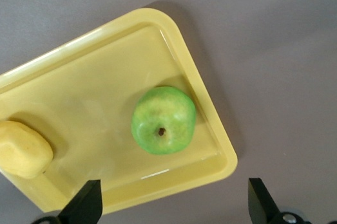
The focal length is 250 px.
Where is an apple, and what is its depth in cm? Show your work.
Location: (164, 119)
Edges: (160, 154), (166, 85)
Size in the image = √((166 - 160)² + (154 - 85)²) = 69 px
Real size ≈ 8.1 cm
Distance = focal length · real size / size in the image = 250 · 8.1 / 69 = 29.3 cm
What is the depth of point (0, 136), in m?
0.315
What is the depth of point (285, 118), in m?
0.354
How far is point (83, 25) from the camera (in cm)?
29.6
